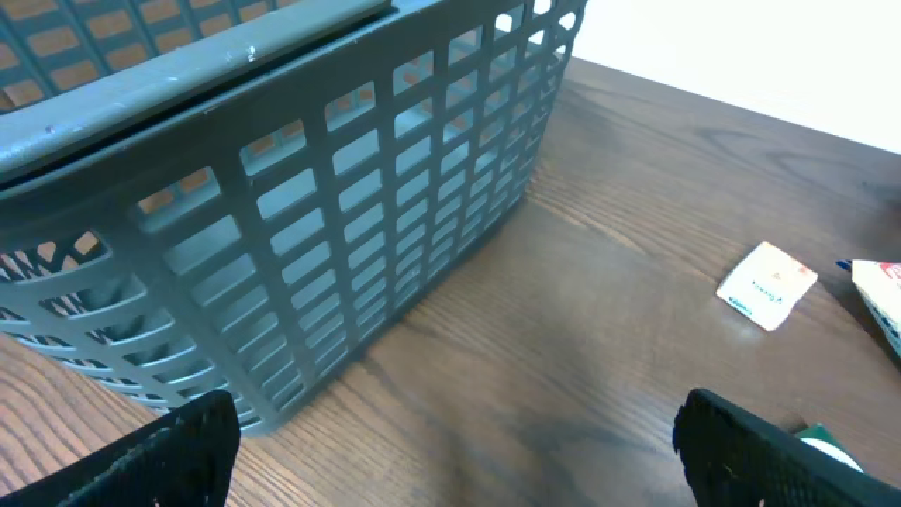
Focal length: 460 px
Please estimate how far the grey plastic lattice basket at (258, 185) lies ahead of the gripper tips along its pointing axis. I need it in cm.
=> 8.8
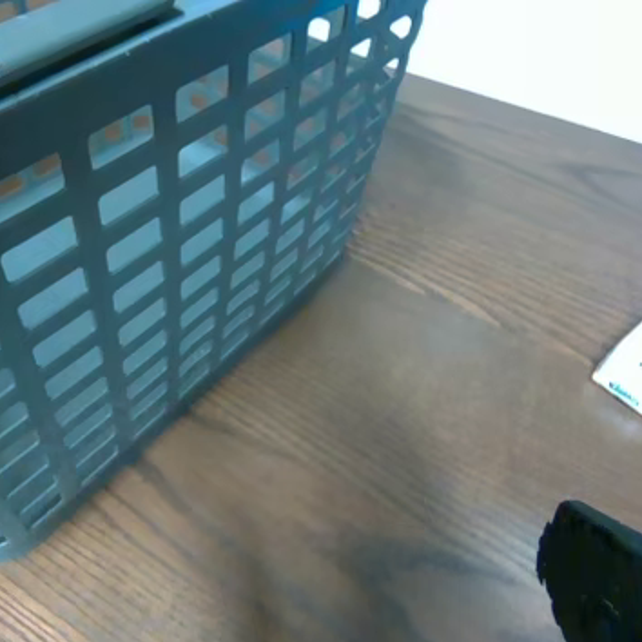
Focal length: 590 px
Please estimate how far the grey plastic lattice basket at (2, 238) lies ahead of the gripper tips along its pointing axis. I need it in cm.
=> 8.8
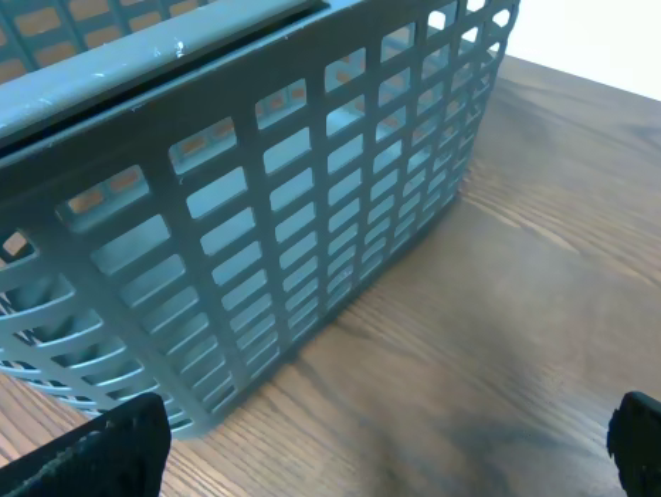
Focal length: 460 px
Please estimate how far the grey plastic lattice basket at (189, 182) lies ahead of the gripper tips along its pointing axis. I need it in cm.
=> 8.8
